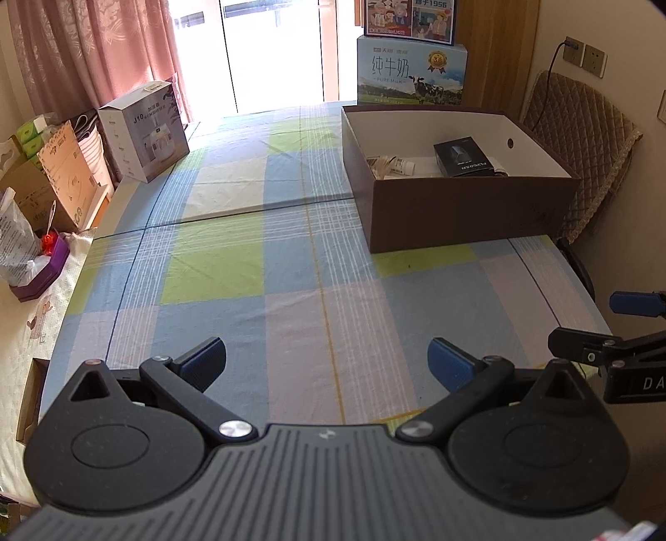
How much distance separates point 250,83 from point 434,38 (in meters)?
1.300

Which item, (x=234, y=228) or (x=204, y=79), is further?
(x=204, y=79)

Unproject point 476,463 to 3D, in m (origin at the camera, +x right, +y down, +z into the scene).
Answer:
(0.029, 0.038, 0.045)

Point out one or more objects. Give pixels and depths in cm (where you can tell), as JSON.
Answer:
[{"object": "quilted chair", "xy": [583, 142]}, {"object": "checked tablecloth", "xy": [250, 266], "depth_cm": 39.8}, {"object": "white appliance box", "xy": [144, 129], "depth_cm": 48.6}, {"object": "small white bottle", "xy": [402, 165], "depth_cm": 50.2}]

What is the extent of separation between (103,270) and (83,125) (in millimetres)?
1263

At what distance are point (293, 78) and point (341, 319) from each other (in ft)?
5.560

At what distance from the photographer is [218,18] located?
118.4 centimetres

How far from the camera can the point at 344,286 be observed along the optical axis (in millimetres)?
370

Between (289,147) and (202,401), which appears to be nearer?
(202,401)

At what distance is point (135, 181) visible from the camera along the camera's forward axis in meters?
0.562

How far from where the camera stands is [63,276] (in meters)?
0.747

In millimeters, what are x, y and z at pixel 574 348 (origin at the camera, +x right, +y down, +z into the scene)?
(142, 48, 131)

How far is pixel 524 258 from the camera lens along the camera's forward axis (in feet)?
1.258

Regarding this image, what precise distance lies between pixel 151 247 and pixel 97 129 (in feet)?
4.515

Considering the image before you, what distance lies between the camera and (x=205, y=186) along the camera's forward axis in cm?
52.8

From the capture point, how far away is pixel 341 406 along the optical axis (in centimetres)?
27.2

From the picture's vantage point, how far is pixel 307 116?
2.326 ft

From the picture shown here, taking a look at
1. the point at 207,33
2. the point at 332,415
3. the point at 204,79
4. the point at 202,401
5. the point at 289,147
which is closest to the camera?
the point at 202,401
